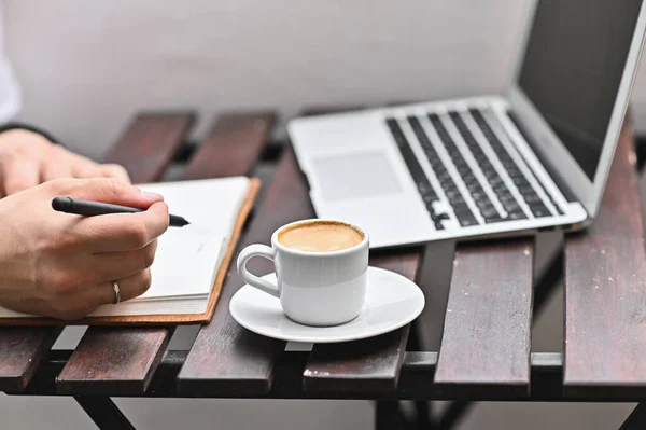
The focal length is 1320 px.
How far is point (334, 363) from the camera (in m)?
0.833
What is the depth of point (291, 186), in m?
1.147
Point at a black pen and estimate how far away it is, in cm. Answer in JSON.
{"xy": [102, 209], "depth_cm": 89.2}
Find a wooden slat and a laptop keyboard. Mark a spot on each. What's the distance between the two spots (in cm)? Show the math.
Wooden slat: pixel (138, 342), depth ≈ 88.4 cm
Laptop keyboard: pixel (468, 176), depth ≈ 109.1 cm
Gap across the image ≈ 27.0 cm
Depth gap = 109.1 - 88.4 = 20.7 cm
Distance = √(gap across the image² + depth gap²) = √(27.0² + 20.7²) = 34.0 cm
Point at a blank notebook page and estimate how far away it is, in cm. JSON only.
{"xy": [195, 238], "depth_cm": 100.3}
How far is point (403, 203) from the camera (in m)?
1.050
